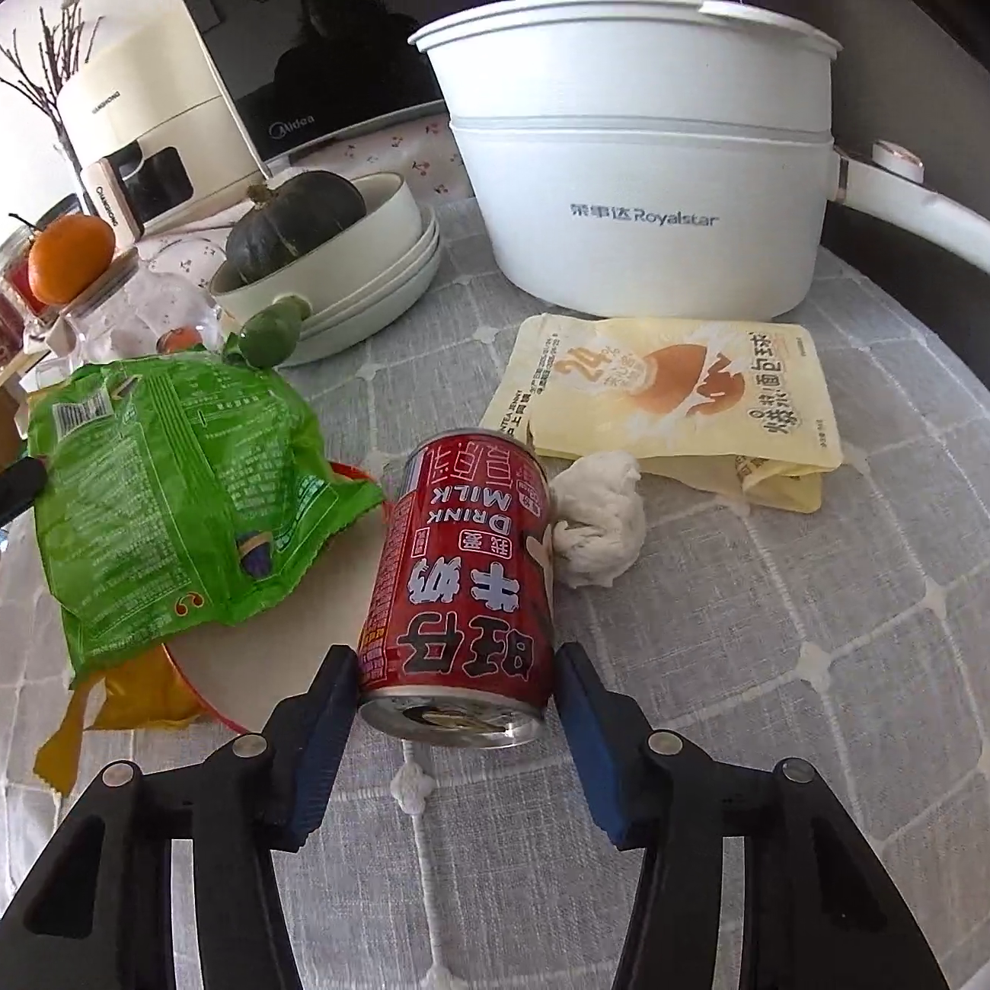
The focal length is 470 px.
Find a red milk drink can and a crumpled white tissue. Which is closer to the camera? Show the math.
Red milk drink can: pixel (467, 579), depth: about 10.8 cm
Crumpled white tissue: pixel (596, 526), depth: about 14.2 cm
Comparison: 10.8 < 14.2
Closer to the camera: red milk drink can
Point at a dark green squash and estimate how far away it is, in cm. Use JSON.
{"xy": [295, 218], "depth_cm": 21.4}
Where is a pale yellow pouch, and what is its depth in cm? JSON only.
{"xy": [676, 397], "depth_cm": 16.6}
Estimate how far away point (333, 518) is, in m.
0.170
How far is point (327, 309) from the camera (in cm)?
22.8
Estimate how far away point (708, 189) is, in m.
0.126
